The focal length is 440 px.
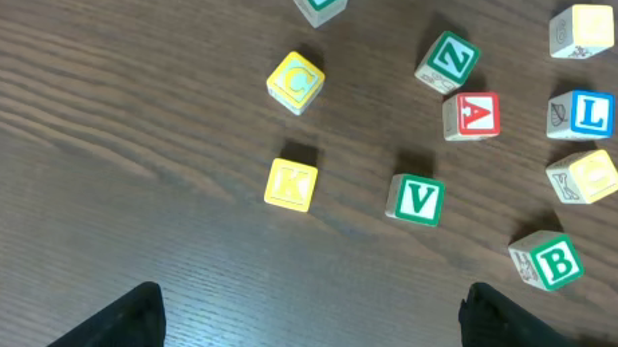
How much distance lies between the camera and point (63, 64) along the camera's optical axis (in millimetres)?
318

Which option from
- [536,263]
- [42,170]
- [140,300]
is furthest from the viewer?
[42,170]

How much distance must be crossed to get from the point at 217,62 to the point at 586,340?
0.341m

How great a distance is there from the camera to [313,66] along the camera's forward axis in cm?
29.3

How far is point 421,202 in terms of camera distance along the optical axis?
29.1 cm

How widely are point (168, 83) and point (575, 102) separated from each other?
0.291m

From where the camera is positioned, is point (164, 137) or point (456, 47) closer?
point (456, 47)

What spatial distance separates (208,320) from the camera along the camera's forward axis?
12.31 inches

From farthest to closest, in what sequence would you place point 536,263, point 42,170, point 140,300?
point 42,170 → point 536,263 → point 140,300

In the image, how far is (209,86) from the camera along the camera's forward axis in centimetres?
32.1

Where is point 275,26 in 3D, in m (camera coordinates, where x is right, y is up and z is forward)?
(-0.025, 0.112, 0.325)

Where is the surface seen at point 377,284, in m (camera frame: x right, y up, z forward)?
(0.049, -0.080, 0.318)

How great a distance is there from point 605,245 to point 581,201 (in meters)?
0.053

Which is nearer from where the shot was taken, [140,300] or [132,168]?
[140,300]

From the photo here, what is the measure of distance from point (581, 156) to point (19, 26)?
419mm

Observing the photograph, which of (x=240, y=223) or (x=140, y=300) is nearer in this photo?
(x=140, y=300)

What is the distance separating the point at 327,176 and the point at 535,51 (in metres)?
0.189

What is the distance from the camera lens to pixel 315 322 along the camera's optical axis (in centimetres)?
31.5

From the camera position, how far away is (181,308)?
31.2 centimetres

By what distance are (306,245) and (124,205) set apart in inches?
5.29

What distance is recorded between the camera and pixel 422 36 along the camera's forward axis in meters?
0.329

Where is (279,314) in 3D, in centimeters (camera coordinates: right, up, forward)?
(-2.1, -10.0, 31.5)

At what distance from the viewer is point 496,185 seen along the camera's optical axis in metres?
0.325
